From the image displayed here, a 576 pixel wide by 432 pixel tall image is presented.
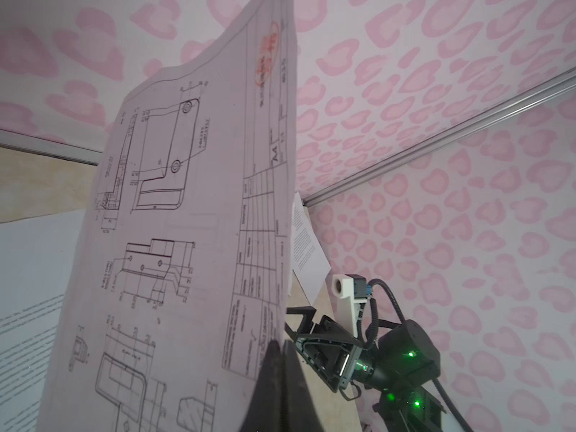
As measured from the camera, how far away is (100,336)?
0.142 m

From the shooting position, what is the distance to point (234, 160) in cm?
11.8

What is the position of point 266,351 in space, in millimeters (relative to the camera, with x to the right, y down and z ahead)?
(-8, 45, 86)

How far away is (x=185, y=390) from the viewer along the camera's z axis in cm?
10.6

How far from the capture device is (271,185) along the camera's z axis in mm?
102

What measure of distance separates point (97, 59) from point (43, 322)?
308 millimetres

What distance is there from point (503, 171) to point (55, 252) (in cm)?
93.9

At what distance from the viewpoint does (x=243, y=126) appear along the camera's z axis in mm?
117

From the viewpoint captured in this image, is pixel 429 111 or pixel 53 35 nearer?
pixel 53 35

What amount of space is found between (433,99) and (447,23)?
0.627 ft

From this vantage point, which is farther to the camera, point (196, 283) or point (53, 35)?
point (53, 35)

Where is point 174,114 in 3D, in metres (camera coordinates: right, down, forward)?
(-0.073, -0.061, 0.152)

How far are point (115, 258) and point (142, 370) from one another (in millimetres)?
68

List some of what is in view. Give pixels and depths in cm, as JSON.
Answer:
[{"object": "drawing sheet", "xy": [182, 224], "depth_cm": 12.9}]

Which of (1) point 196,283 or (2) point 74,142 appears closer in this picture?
(1) point 196,283

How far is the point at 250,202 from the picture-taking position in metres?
0.109

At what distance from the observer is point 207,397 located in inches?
3.96

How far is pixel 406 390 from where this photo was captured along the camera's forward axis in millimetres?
363
